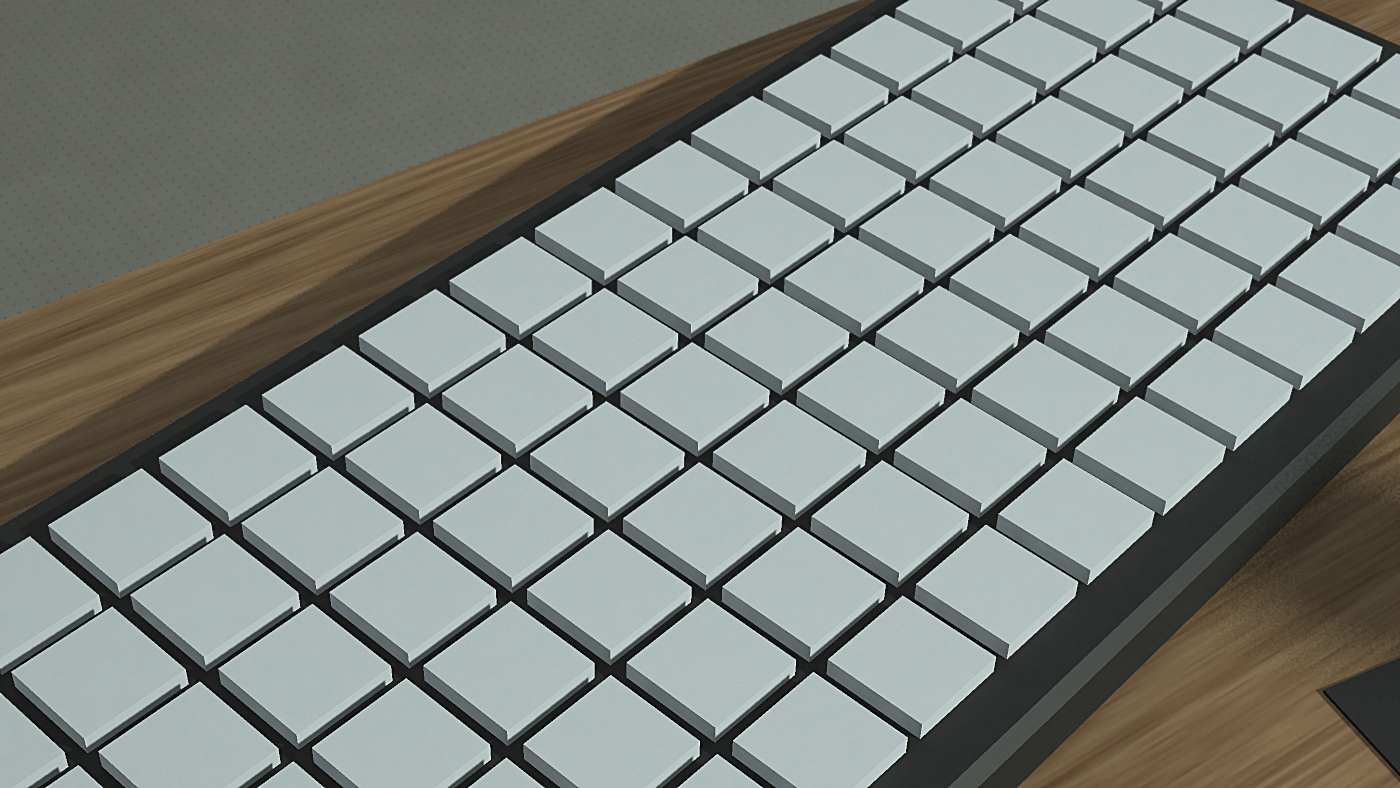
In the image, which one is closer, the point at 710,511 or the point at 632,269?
the point at 710,511

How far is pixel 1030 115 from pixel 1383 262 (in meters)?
0.067

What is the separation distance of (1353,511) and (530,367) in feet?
0.425

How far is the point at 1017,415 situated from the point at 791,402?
1.35 inches

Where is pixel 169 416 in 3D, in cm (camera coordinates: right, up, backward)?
(-8.5, -0.4, -34.6)

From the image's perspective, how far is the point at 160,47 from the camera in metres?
1.677

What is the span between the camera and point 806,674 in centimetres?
29.2

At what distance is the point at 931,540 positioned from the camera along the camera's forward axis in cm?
30.7

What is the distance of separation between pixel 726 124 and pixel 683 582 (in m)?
0.110

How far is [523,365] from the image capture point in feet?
1.089

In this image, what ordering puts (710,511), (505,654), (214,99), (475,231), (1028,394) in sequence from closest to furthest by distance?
1. (505,654)
2. (710,511)
3. (1028,394)
4. (475,231)
5. (214,99)

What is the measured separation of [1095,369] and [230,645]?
138mm

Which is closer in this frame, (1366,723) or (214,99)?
(1366,723)

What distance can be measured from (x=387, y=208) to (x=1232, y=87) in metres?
0.154

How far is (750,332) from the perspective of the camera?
33.9cm

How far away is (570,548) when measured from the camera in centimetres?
30.7

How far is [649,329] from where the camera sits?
0.339 meters

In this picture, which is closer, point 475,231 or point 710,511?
point 710,511

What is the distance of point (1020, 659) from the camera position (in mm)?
294

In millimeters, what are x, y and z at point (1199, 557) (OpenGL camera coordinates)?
(71, -23, -311)

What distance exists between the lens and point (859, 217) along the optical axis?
1.197 ft

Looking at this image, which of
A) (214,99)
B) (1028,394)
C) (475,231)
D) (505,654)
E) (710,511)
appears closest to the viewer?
(505,654)

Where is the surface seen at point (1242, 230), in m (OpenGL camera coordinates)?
(0.090, 0.027, -0.362)
